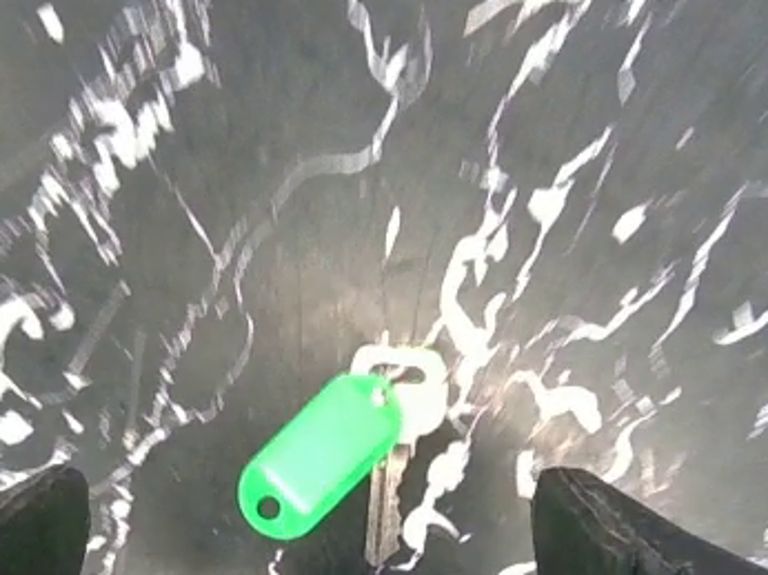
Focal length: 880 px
How much reach is still needed along the approach axis to get level with the green key in inches? Answer in a sentence.
Answer: Moving straight along its axis, the tool tip reaches the level of the green key after 1.3 inches.
